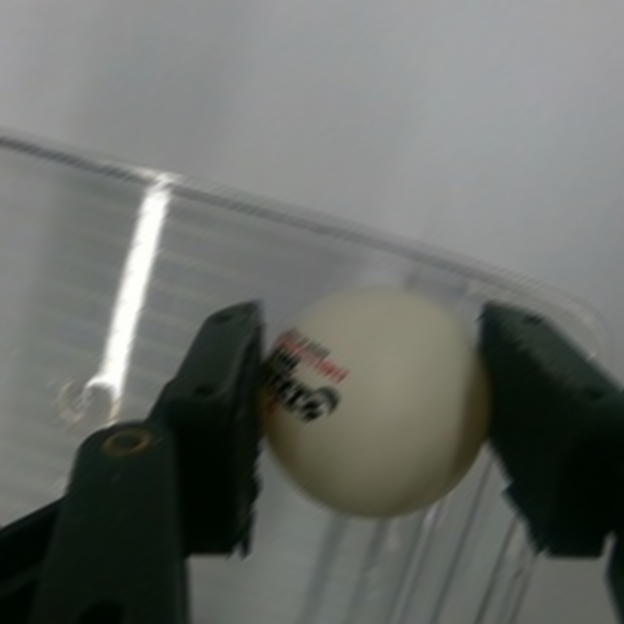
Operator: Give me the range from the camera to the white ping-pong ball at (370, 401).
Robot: 0.075 metres.
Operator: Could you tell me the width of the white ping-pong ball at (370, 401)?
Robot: 0.034 metres.
